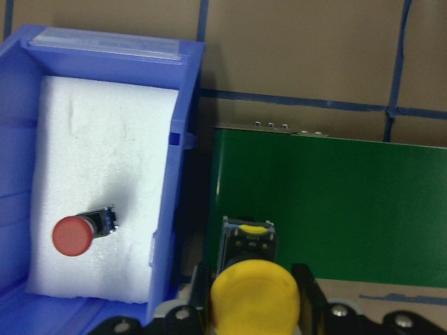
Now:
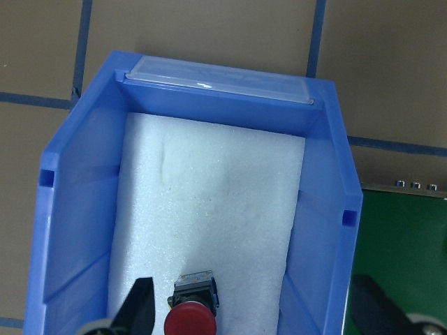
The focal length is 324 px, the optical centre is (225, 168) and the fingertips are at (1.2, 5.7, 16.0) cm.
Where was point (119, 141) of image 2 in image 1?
[35, 100]
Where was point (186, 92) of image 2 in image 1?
[80, 54]
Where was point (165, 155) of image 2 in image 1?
[73, 110]
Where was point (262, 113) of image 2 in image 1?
[145, 70]
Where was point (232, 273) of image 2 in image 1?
[130, 206]
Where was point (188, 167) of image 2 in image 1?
[91, 119]
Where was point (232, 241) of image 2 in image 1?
[129, 179]
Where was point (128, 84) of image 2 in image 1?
[32, 50]
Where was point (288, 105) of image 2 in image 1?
[163, 62]
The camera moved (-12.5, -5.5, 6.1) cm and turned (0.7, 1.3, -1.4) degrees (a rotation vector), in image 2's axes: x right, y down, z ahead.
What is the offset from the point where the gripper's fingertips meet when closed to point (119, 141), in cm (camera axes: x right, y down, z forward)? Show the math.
Match in image 1: (35, 100)
Lens distortion: small
Without the rotation = (35, 100) rotated by (-0.7, -1.3, 1.4) degrees = (27, 98)
Disparity in x = 27 - 119 = -92 px
Pixels from centre = 27 - 225 = -198 px
Depth = (focal length · move right - pixels from centre · move ahead) / disparity = (324 · (-12.5) - (-198) · 6.1) / (-92) = (-4050 - (-1207.8)) / (-92) = -2842.2 / (-92) = 30.9 cm
Right of the camera = (x - centre x) · depth / focal length = (119 - 225) · 30.9 / 324 = -10.1 cm
Down from the camera = (y - centre y) · depth / focal length = (141 - 168) · 30.9 / 324 = -2.6 cm
From the fingertips = (right, down, depth) - fingertips = (-10.1, -2.6, 30.9) - (1.2, 5.7, 16.0) = (-11.3, -8.3, 14.9) cm
Between the fingers? no
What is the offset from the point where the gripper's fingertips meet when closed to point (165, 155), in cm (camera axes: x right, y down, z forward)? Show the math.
Match in image 1: (73, 110)
Lens distortion: small
Without the rotation = (73, 110) rotated by (-0.7, -1.3, 1.4) degrees = (66, 110)
Disparity in x = 66 - 165 = -99 px
Pixels from centre = 66 - 225 = -159 px
Depth = (focal length · move right - pixels from centre · move ahead) / disparity = (324 · (-12.5) - (-159) · 6.1) / (-99) = (-4050 - (-969.9)) / (-99) = -3080.1 / (-99) = 31.1 cm
Right of the camera = (x - centre x) · depth / focal length = (165 - 225) · 31.1 / 324 = -5.8 cm
Down from the camera = (y - centre y) · depth / focal length = (155 - 168) · 31.1 / 324 = -1.2 cm
From the fingertips = (right, down, depth) - fingertips = (-5.8, -1.2, 31.1) - (1.2, 5.7, 16.0) = (-7.0, -6.9, 15.1) cm
Between the fingers? no
